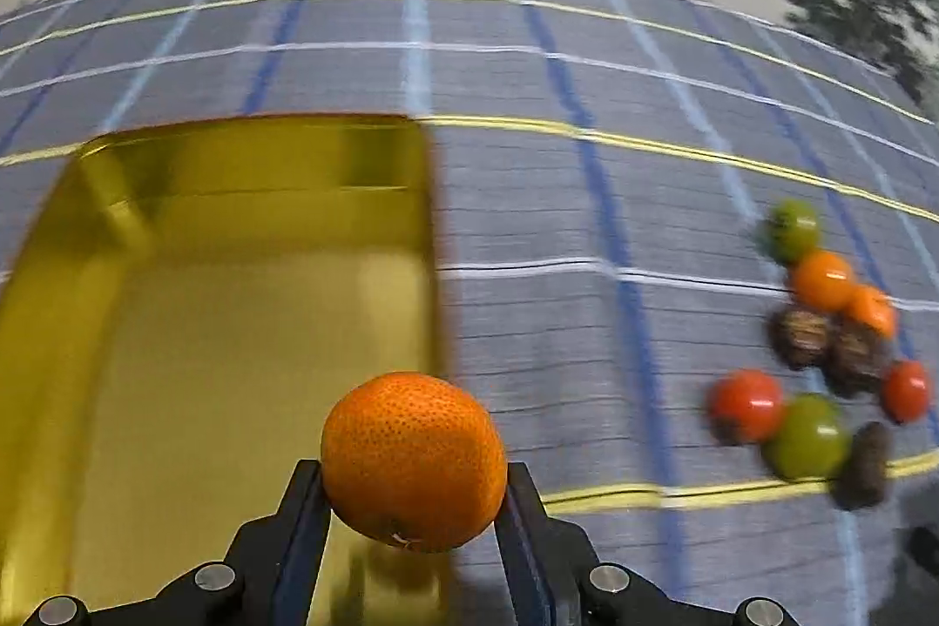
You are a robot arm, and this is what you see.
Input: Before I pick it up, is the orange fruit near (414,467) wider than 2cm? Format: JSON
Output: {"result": true}
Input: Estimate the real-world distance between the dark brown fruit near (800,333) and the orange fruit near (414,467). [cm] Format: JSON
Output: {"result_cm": 22.2}
